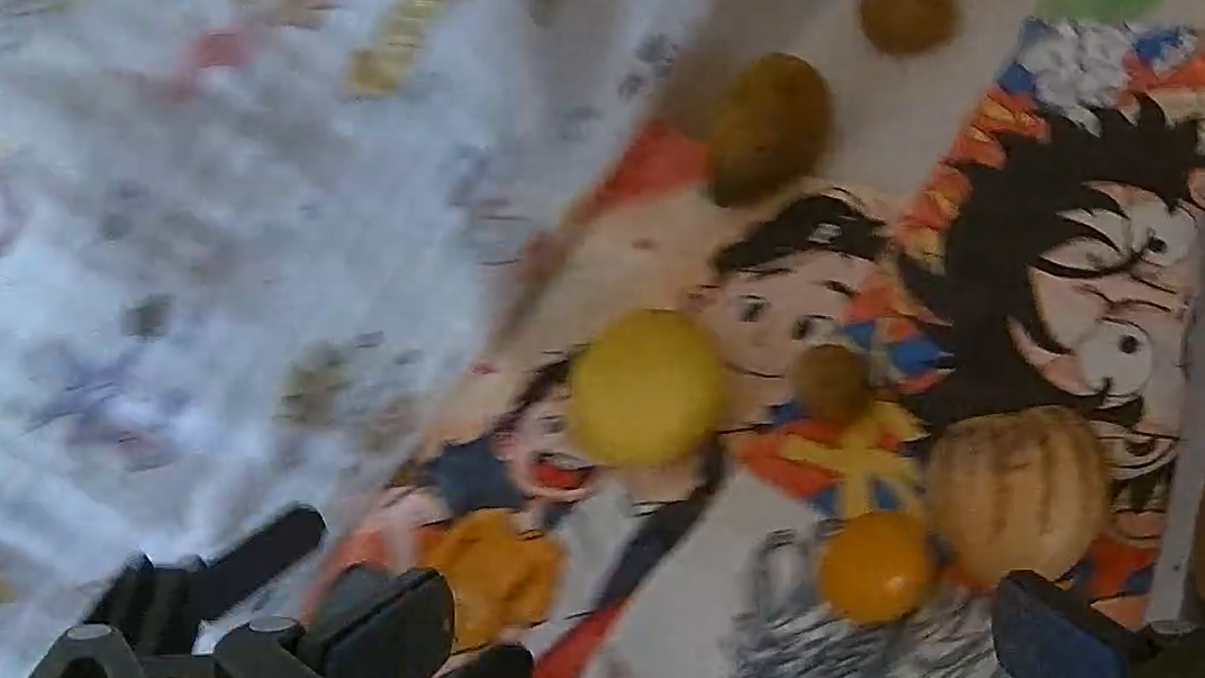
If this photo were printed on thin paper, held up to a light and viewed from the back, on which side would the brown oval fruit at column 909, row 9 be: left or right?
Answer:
left
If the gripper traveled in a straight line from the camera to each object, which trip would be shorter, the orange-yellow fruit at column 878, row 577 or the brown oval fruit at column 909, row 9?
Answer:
the orange-yellow fruit
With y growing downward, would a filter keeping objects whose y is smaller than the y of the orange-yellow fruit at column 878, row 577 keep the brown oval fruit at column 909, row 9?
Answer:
yes
